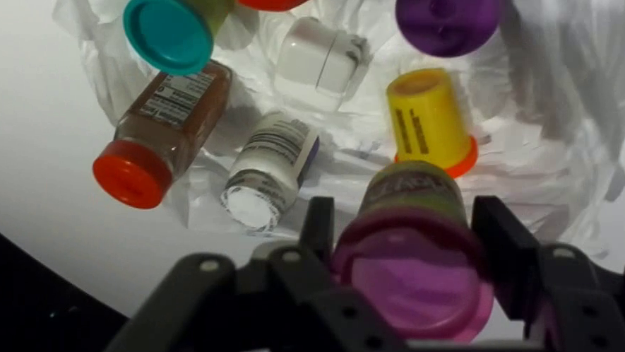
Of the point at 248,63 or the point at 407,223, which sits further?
the point at 248,63

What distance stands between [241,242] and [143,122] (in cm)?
24.4

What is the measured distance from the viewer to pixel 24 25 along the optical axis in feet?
1.276

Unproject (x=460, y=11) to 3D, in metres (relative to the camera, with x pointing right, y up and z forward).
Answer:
(0.064, 0.071, 0.222)

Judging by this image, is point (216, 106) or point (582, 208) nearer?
point (582, 208)

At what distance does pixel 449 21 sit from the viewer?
0.226 meters

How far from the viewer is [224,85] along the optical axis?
0.352 m

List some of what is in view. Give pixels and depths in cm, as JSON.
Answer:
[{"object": "pink-lidded tub", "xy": [416, 286], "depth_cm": 15.2}]

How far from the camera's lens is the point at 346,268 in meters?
0.156

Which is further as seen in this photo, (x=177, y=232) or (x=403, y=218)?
(x=177, y=232)

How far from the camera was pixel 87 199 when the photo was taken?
0.550 metres

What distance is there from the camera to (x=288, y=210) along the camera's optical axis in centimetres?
33.6

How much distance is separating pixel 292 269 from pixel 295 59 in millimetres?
201

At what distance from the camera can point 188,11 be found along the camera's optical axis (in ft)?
0.874

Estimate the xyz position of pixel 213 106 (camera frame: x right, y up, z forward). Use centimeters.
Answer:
(-6.5, 4.6, 33.9)

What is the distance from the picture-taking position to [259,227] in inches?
13.10

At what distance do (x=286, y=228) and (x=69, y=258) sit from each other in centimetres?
43.8
